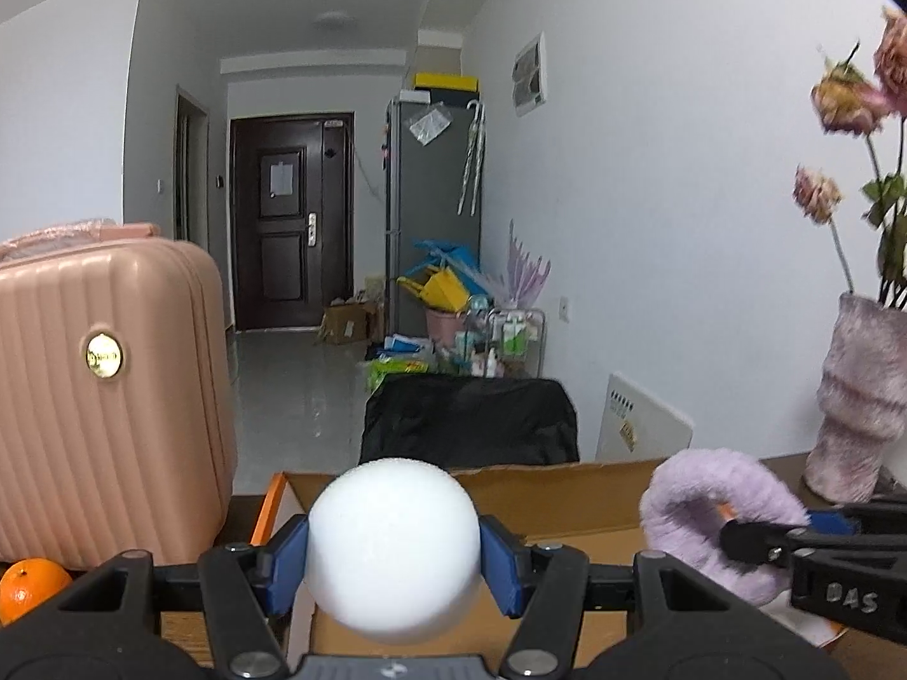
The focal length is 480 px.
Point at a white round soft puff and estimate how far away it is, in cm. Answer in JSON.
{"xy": [393, 547], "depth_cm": 12.2}
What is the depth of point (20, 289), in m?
0.211
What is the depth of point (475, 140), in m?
2.490
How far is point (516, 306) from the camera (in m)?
2.133
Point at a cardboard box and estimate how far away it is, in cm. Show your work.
Position in the image: (343, 323)
Opposite edges: (322, 323), (367, 323)
Span in the image = 367 - 322 = 45 px
Actual span: about 38.6 cm
Distance from the camera = focal length * actual span / span in the image = 480 * 38.6 / 45 = 411.7 cm
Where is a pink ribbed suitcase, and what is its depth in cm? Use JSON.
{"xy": [61, 410], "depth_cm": 24.2}
